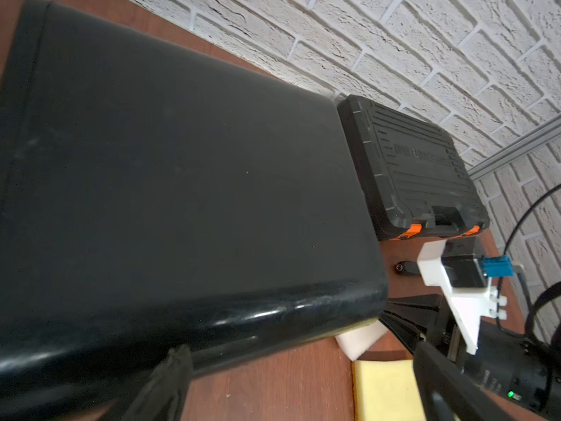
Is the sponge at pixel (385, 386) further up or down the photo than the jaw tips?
The sponge at pixel (385, 386) is further down in the photo.

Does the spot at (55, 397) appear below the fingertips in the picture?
Yes.

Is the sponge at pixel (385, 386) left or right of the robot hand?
My answer: right.

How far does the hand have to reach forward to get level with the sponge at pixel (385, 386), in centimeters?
12.1cm more.

